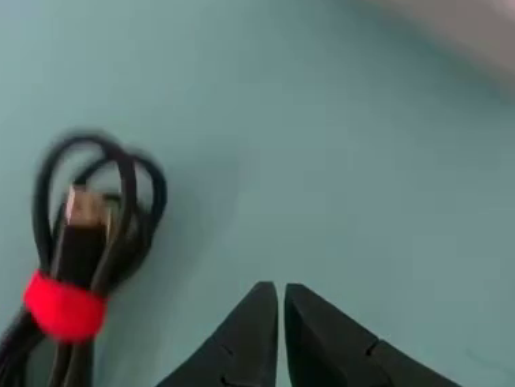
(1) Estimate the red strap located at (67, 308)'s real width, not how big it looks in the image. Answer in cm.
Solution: 2.0 cm, roughly.
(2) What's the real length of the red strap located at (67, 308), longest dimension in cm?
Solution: 3.0 cm or so.
